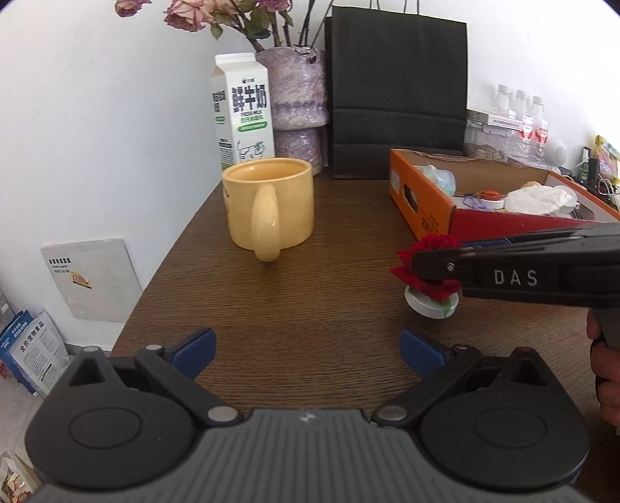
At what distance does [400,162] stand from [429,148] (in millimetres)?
187

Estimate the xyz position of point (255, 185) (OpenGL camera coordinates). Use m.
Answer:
(-0.048, 0.066, -0.255)

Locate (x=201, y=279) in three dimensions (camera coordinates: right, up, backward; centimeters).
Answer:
(-10.1, -2.0, -26.0)

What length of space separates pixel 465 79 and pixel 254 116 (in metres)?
0.387

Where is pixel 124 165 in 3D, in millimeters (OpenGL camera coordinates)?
(-453, 229, -583)

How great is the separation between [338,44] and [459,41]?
0.742 feet

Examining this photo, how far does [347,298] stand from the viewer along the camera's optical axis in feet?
0.761

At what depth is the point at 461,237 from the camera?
218 millimetres

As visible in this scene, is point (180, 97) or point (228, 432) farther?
point (180, 97)

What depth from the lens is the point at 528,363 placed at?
72mm

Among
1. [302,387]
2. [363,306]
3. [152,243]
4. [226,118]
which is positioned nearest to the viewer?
[302,387]

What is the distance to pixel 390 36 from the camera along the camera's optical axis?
37.8 centimetres

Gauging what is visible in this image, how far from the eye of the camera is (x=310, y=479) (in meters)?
0.040

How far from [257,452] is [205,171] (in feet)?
2.123

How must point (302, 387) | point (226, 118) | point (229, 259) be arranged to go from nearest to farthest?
point (302, 387), point (229, 259), point (226, 118)

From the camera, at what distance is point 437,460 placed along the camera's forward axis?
41mm

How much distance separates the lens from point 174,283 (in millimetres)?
257

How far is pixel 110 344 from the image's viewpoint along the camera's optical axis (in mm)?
929

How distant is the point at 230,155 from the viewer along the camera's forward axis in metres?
0.428

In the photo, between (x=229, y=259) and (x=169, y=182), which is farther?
(x=169, y=182)

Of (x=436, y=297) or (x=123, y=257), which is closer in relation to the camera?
(x=436, y=297)

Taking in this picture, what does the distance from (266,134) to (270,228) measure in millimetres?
267

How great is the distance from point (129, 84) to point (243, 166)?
0.475 meters
